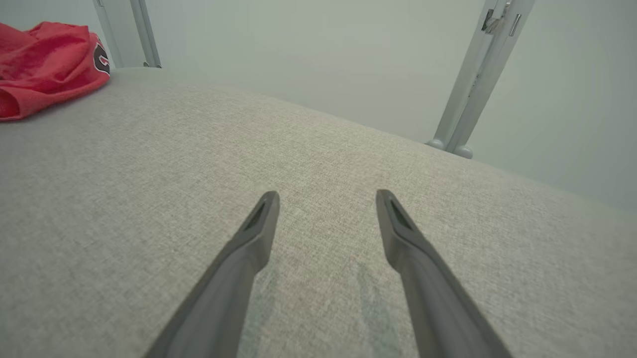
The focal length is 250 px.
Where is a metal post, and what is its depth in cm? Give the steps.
Location: (477, 74)
Endpoints: (461, 64), (497, 79)
Span in pixels = √((497 − 461)² + (79 − 64)²) = 39 px
Real span ≈ 6.5 cm
Distance from the camera = focal length × real span / span in pixels = 250 × 6.5 / 39 = 41.7 cm
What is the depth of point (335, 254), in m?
0.129
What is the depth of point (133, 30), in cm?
75.8
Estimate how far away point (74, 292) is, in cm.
10.8
